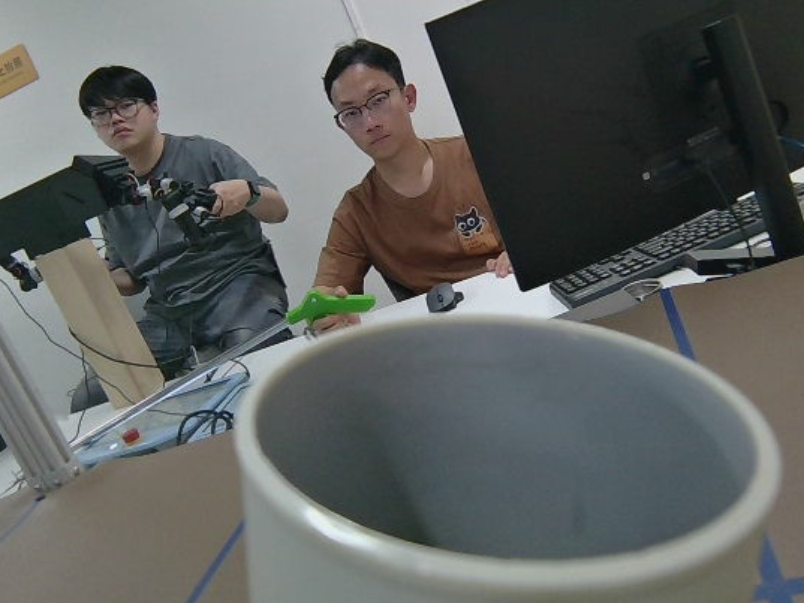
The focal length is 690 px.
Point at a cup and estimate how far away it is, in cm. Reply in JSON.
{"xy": [505, 472], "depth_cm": 15.2}
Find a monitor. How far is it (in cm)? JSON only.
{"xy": [655, 98], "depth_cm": 76.9}
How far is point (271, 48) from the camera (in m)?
2.629
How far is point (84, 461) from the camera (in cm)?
124.7
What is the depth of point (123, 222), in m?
2.033
